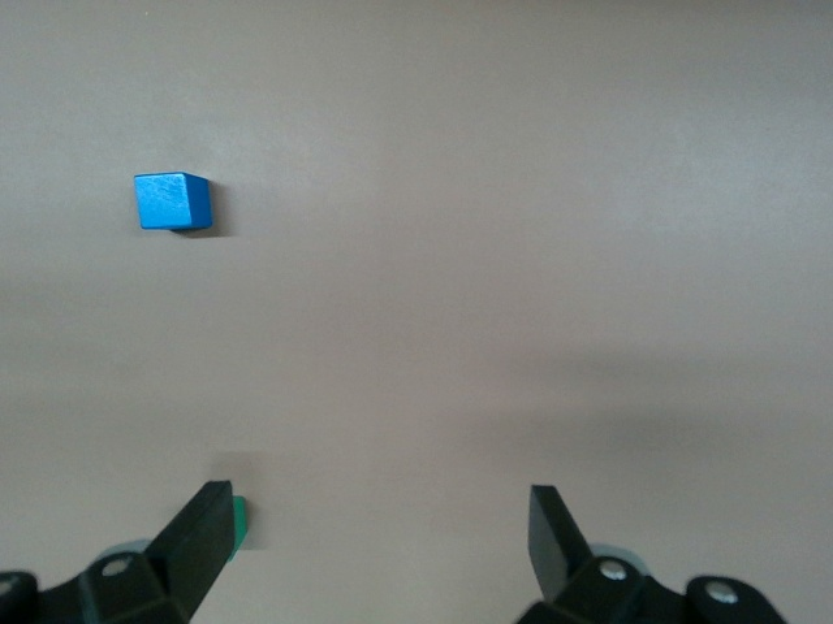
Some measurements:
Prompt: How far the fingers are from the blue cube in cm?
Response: approx 40.4 cm

